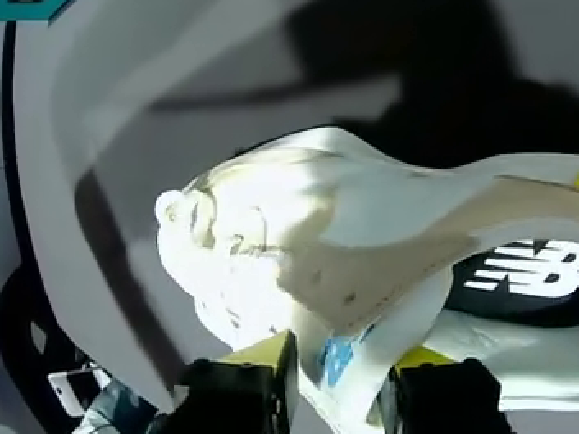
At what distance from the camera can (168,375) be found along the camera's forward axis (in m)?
0.404

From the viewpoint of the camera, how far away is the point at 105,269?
0.410 meters

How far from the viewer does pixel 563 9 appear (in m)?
0.108

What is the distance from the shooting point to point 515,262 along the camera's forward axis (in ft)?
0.407

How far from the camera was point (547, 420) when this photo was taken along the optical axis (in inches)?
6.58

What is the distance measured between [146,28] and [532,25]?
0.294 metres

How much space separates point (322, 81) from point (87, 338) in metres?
0.636

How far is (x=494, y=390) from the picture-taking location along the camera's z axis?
0.218 ft

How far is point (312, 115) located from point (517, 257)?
0.137 m

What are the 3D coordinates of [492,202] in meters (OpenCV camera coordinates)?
(0.062, -0.004, 0.094)

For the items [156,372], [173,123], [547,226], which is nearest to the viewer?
[547,226]

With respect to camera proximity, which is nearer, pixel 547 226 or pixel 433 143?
pixel 547 226

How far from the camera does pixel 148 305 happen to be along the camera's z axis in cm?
36.8

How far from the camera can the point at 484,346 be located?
121 millimetres

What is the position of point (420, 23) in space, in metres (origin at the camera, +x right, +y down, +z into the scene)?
(0.065, -0.102, 0.152)

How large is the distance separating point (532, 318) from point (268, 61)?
209 mm

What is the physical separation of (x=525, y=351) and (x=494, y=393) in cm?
6.7

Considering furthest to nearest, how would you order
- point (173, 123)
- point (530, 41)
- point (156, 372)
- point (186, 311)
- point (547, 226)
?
point (156, 372) → point (186, 311) → point (173, 123) → point (530, 41) → point (547, 226)

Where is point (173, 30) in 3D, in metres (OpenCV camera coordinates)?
(-0.101, -0.148, 0.243)

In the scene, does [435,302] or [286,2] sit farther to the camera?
[286,2]

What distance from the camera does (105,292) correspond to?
16.99 inches

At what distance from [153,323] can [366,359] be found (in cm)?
34.8

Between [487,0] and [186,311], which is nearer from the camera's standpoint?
[487,0]
